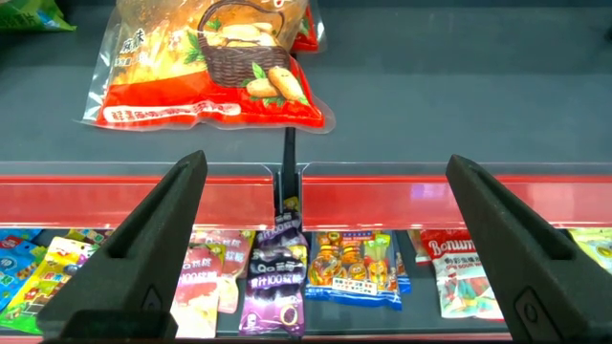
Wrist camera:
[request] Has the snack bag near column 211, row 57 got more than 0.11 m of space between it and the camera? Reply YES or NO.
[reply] YES
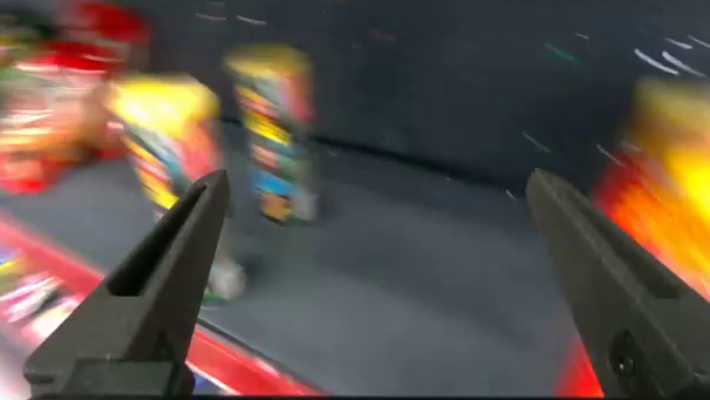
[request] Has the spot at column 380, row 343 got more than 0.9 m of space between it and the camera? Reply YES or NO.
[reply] NO
